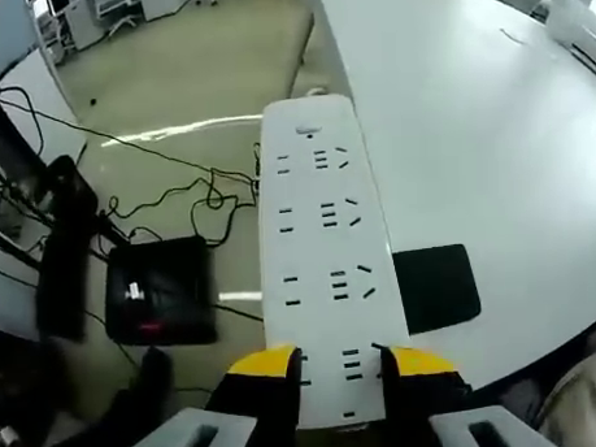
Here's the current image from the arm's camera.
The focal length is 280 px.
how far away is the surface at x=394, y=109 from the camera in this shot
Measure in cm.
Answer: 21.6 centimetres
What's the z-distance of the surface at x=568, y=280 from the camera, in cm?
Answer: 13.8 centimetres
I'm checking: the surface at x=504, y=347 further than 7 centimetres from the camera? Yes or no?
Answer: Yes
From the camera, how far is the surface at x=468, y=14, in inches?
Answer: 16.4 inches
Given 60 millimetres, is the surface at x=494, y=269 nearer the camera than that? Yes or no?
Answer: No
